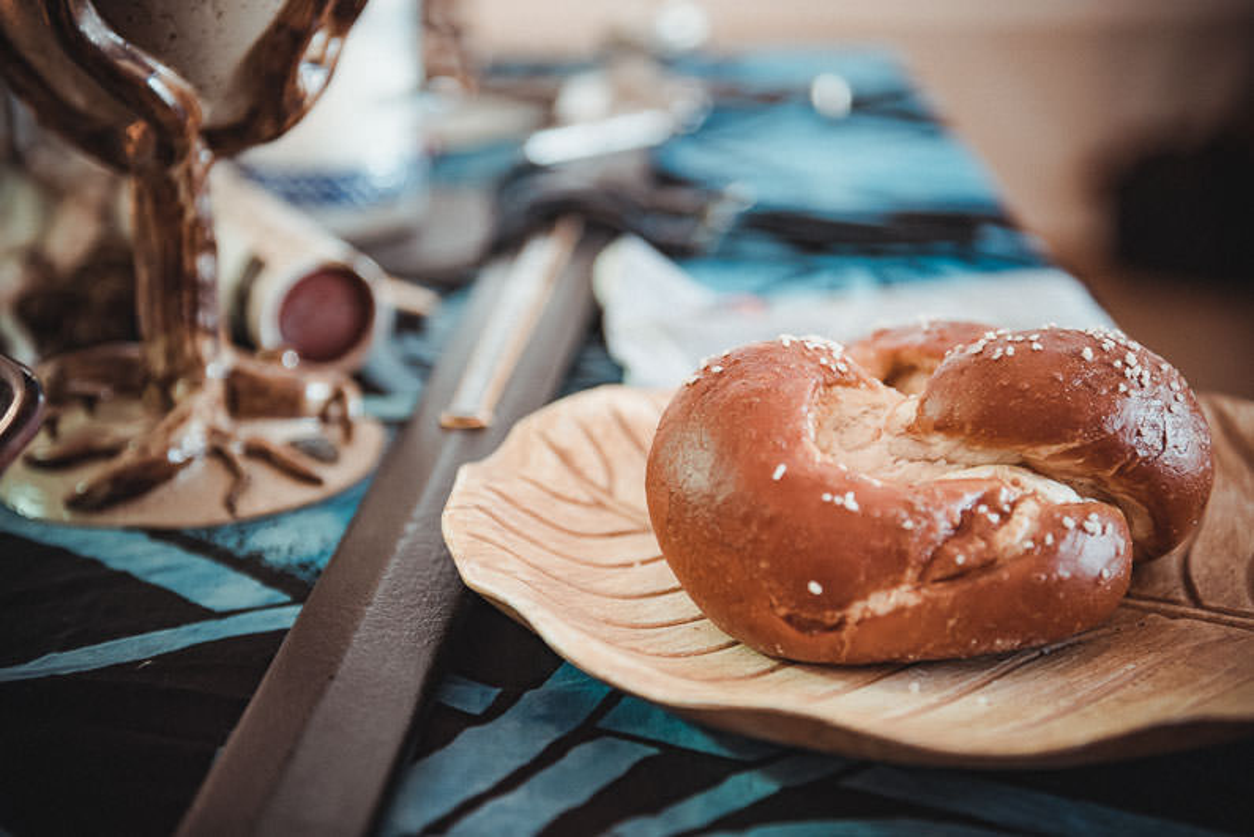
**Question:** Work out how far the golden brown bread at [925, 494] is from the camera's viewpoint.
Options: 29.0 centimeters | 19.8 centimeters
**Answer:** 29.0 centimeters

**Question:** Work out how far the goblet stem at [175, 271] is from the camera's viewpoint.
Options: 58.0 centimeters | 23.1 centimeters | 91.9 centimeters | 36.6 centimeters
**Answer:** 36.6 centimeters

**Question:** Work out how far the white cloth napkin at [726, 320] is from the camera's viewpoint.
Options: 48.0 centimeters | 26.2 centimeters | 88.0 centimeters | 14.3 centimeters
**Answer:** 48.0 centimeters

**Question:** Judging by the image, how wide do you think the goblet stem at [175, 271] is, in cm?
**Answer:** 2.0 centimeters

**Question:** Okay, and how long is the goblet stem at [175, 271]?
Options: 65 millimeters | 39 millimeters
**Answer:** 65 millimeters

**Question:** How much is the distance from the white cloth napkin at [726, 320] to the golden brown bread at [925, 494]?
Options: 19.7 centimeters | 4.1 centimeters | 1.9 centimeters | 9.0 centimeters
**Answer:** 19.7 centimeters

